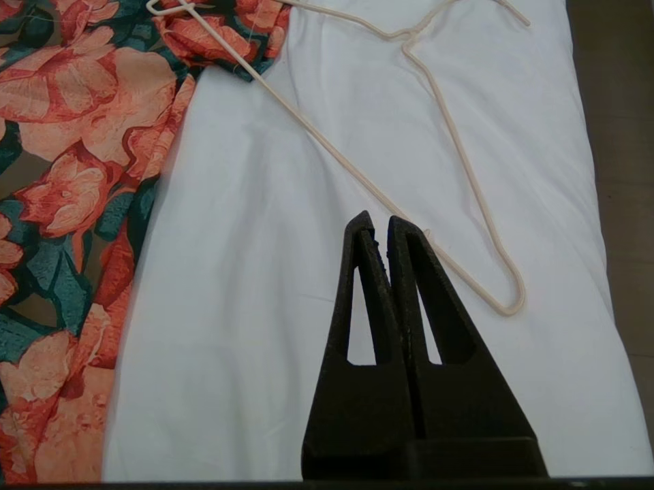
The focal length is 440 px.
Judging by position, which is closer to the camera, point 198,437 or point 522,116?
point 198,437

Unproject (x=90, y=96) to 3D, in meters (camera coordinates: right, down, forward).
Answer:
(-0.174, -0.110, 0.336)

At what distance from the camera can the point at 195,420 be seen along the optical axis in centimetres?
23.5

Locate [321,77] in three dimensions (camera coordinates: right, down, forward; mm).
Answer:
(-3, -128, 337)

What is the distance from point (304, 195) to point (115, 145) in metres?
0.139

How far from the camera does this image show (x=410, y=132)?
1.018 ft

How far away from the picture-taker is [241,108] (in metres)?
0.329

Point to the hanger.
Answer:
[463,158]

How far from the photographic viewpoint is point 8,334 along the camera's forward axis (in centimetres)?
24.2

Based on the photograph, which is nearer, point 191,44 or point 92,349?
point 92,349

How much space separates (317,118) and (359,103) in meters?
0.033

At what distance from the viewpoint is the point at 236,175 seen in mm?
303

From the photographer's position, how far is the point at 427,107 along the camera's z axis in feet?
1.050

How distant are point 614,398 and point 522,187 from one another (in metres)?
0.141

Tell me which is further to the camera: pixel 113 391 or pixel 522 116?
pixel 522 116

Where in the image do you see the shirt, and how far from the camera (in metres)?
[36, 204], 0.299 metres

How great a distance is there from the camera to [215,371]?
245 mm

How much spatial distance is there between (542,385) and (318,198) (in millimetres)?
174

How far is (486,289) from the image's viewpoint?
0.258 meters
